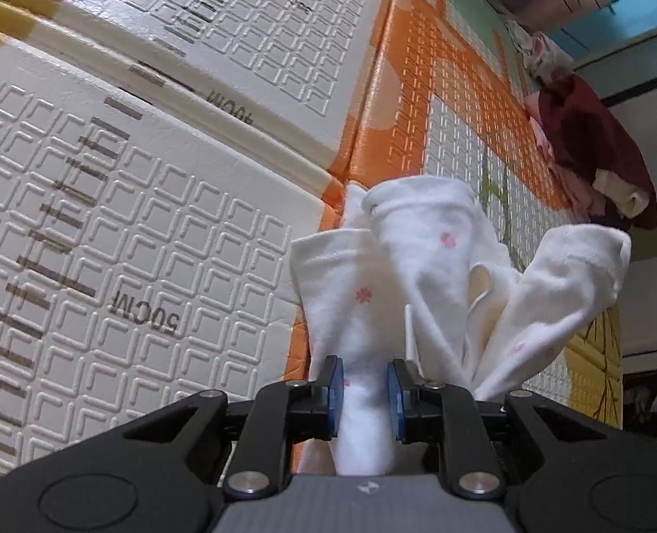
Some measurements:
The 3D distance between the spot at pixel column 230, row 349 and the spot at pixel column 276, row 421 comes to 8.2 centimetres.
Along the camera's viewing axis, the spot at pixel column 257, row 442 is 7.1 centimetres out.
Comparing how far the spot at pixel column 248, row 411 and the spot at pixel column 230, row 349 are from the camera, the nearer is the spot at pixel column 248, row 411.
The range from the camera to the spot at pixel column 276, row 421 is 8.0 centimetres.
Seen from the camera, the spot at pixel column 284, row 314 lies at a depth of 17.5 centimetres.
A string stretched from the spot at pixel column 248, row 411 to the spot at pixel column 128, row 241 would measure 8.9 centimetres.
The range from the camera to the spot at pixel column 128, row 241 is 14.1 centimetres.
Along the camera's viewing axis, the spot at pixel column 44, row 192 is 12.2 centimetres out.
